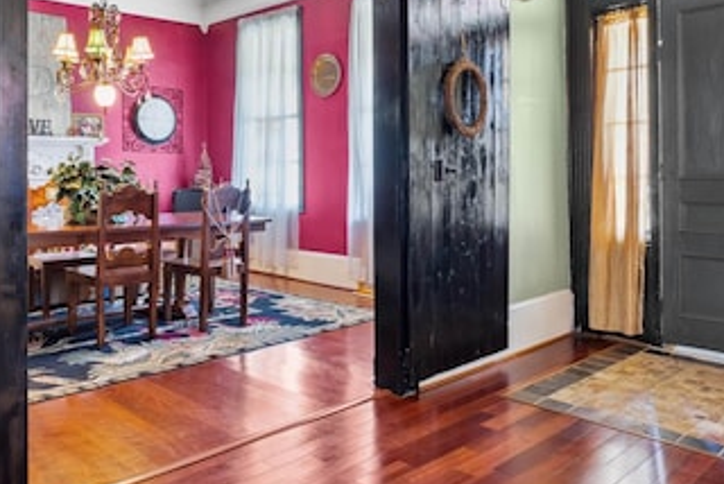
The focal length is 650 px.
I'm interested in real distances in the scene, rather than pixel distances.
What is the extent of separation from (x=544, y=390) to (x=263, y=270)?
3.95 meters

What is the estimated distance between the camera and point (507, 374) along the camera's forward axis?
3.71m

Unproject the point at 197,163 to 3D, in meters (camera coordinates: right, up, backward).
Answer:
(-1.91, 0.91, -7.29)

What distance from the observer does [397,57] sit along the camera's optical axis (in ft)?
10.3

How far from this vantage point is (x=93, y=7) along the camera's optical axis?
4570mm

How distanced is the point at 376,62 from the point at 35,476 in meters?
2.31

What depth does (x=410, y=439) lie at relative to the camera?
9.09 feet

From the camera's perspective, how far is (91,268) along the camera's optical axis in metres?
4.23

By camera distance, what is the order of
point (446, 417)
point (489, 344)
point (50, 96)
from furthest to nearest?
1. point (50, 96)
2. point (489, 344)
3. point (446, 417)

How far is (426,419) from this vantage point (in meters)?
3.00

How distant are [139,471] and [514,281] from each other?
8.13ft

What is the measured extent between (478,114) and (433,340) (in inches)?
48.0

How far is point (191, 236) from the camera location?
444 cm

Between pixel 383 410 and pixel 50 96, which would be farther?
pixel 50 96

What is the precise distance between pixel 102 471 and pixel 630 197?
134 inches

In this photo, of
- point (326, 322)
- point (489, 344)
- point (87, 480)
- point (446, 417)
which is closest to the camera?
point (87, 480)

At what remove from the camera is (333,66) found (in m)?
6.01

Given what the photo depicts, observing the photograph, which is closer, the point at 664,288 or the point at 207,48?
the point at 664,288

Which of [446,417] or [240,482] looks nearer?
[240,482]

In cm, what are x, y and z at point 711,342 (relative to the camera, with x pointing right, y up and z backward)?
(198, -55, -405)

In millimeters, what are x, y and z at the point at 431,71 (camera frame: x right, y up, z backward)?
(340, 871, -3244)

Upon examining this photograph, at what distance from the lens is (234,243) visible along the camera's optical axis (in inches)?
209

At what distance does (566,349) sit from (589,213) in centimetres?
89
